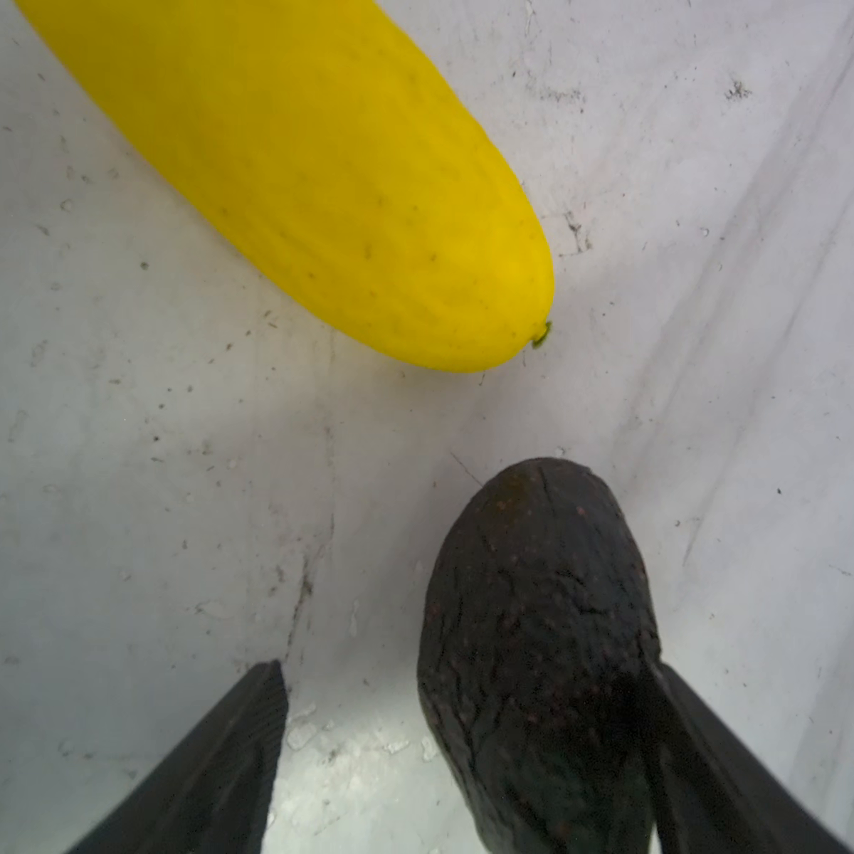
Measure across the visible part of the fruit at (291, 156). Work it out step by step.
Physical span ≈ 4.9 cm
Endpoints: (219, 230), (409, 39)
Span in the image = sqrt((409 - 219)^2 + (230 - 39)^2) = 269 px
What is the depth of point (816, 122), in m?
0.200
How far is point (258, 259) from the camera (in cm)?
9.7
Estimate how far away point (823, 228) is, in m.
0.196
